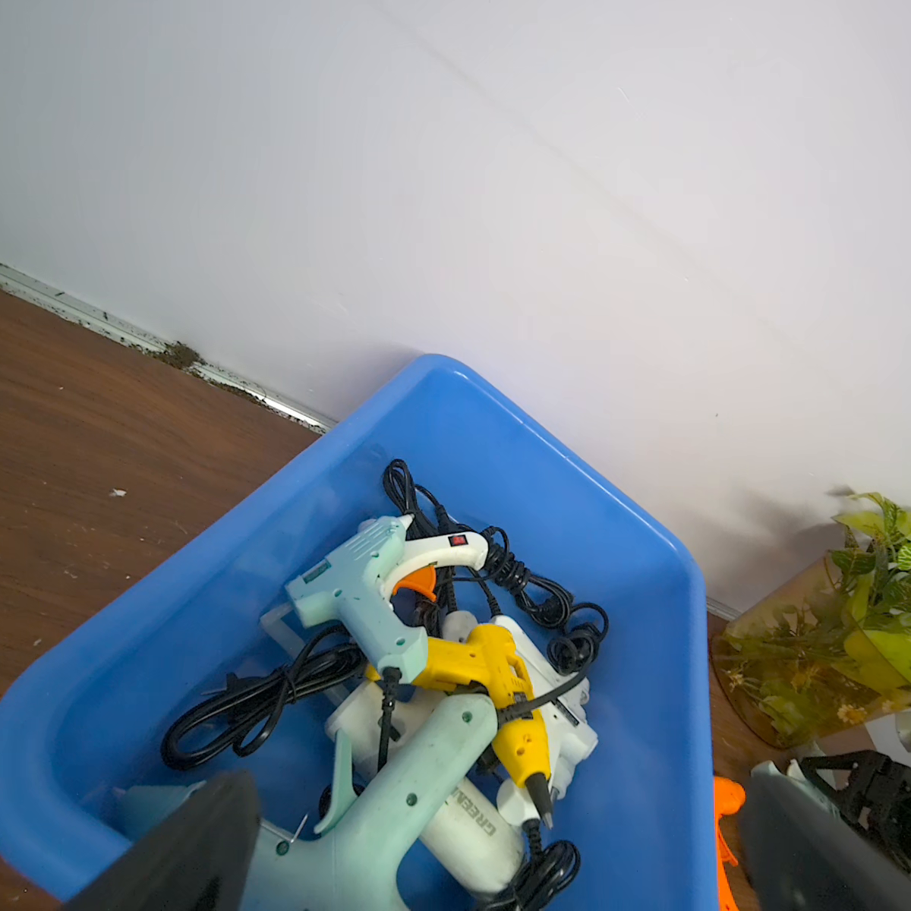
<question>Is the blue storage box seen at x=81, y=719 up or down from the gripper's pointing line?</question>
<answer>down</answer>
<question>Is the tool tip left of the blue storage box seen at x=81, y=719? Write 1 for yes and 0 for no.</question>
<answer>0</answer>
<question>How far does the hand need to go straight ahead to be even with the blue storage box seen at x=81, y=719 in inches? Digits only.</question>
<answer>2.6</answer>
